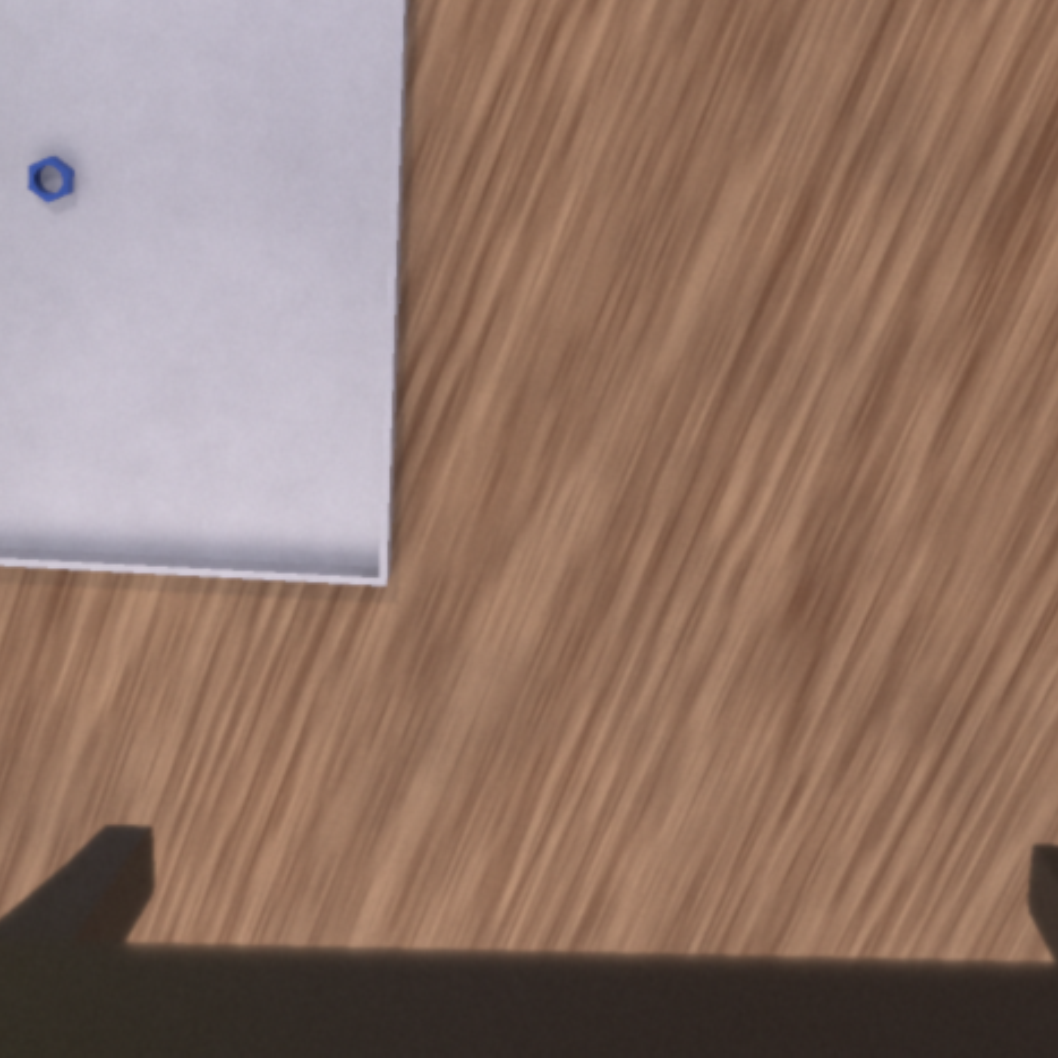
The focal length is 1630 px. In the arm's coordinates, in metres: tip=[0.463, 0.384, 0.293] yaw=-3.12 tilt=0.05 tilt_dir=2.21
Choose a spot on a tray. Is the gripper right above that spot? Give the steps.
Tray: pixel (168, 268)
Going straight down, the gripper lands at: (568, 341)
Offset right in the picture ≈ -0.100 m
Offset up in the picture ≈ 0.017 m
Picture right, in the arm's axes = (cos(yaw), sin(yaw)) = (cos(-3.12), sin(-3.12)) = (-1.000, -0.022)
Picture up, in the arm's axes = (-sin(yaw), cos(yaw)) = (0.022, -1.000)
Move = offset right × picture right + offset up × picture up = -0.100 × (-1.000, -0.022) + 0.017 × (0.022, -1.000) = (0.100, -0.015) m
Goal = tip + move = (0.463, 0.384) + (0.100, -0.015) = (0.563, 0.369) m
Distance to move = √(0.100² + (-0.015)²) = 0.101 m
Lined up (within 0.02 m)? 0.101 ≥ 0.02, so no
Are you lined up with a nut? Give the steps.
Nut: pixel (37, 184)
Going straight down, the gripper lands at: (568, 341)
Offset right in the picture ≈ -0.129 m
Offset up in the picture ≈ 0.038 m
Picture right, in the arm's axes = (cos(yaw), sin(yaw)) = (cos(-3.12), sin(-3.12)) = (-1.000, -0.022)
Picture up, in the arm's axes = (-sin(yaw), cos(yaw)) = (0.022, -1.000)
Move = offset right × picture right + offset up × picture up = -0.129 × (-1.000, -0.022) + 0.038 × (0.022, -1.000) = (0.130, -0.035) m
Goal = tip + move = (0.463, 0.384) + (0.130, -0.035) = (0.593, 0.349) m
Distance to move = √(0.130² + (-0.035)²) = 0.135 m
Lined up (within 0.02 m)? 0.135 ≥ 0.02, so no
